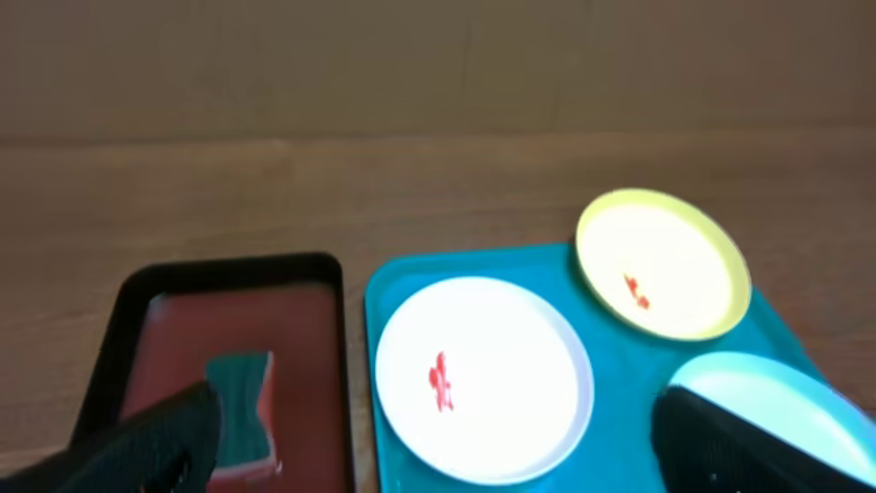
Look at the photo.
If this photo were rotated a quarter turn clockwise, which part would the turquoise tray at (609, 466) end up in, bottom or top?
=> Bottom
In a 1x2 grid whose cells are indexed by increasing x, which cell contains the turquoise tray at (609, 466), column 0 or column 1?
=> Column 1
